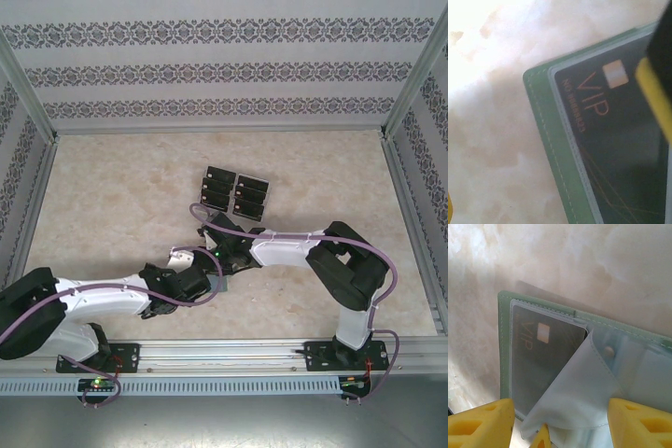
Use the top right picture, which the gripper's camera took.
The gripper's remaining advance to be level with the card holder seen at (555,146) is 2.6 centimetres.
From the hand's current position, the credit card seen at (613,146) is to the right.
The horizontal offset in the image from the tool tip to the card holder seen at (555,146) is 0.9 centimetres left.
In the gripper's forward direction, the gap from the tips to the credit card seen at (613,146) measures 2.1 centimetres.
To line the gripper up with the card holder seen at (555,146) in its own frame, it must move 0.7 centimetres up.
